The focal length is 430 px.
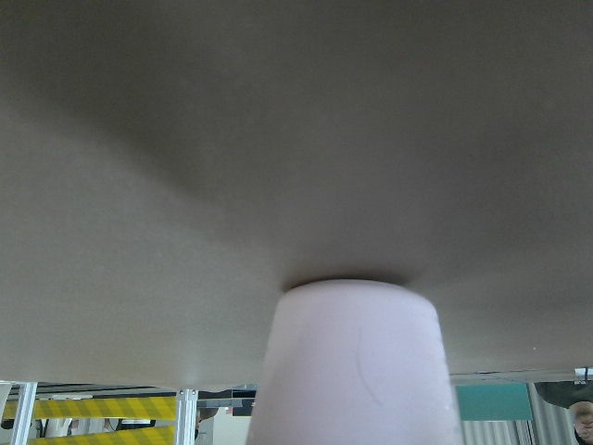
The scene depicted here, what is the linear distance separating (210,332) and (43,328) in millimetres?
86

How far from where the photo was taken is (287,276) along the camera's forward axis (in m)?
0.143

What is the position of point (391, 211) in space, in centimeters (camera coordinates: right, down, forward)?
(2.1, -0.3, 9.6)

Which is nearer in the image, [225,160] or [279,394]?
[225,160]

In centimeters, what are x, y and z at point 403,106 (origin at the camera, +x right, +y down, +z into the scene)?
(1.5, -1.7, 6.2)

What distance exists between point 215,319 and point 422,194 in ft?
0.477

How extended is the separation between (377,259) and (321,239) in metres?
0.025

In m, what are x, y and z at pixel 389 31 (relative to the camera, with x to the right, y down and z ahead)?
(0.011, -0.022, 0.050)

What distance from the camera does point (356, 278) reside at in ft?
0.480

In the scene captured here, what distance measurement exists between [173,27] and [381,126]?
33 mm

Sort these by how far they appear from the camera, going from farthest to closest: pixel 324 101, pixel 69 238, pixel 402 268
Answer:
pixel 402 268 → pixel 69 238 → pixel 324 101

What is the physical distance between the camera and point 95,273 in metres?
0.136

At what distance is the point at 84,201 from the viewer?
8.8 cm

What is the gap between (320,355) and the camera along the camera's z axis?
0.380 ft

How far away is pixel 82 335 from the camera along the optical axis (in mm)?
246

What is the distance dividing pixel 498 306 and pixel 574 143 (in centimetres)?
14.1

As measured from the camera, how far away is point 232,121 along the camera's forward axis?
6.5cm

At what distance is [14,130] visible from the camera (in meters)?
0.065

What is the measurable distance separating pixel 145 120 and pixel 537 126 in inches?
2.38

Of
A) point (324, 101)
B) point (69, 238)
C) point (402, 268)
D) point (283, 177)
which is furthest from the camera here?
point (402, 268)

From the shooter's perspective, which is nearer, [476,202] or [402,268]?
[476,202]

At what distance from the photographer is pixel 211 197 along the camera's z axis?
8.8cm

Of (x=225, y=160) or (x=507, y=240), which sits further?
(x=507, y=240)
